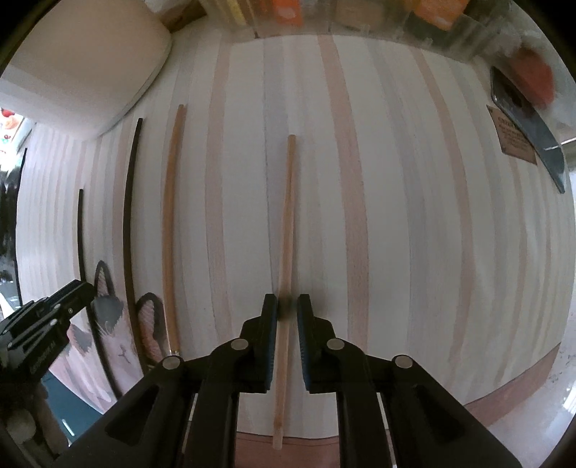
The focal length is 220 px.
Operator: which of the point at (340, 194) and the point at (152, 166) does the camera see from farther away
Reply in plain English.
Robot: Between the point at (340, 194) and the point at (152, 166), the object deeper in the scene is the point at (152, 166).
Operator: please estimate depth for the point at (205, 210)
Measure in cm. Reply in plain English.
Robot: The range from the camera to the point at (205, 210) is 13.1 cm.
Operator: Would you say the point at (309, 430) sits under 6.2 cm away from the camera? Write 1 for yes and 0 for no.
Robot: 0
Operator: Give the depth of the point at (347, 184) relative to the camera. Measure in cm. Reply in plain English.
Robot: The point at (347, 184) has a depth from the camera of 11.7 cm.
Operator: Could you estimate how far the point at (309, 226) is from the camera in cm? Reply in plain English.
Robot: The camera is separated from the point at (309, 226) by 12.1 cm.
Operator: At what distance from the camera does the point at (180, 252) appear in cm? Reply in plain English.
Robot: The camera sees the point at (180, 252) at a depth of 13.5 cm.
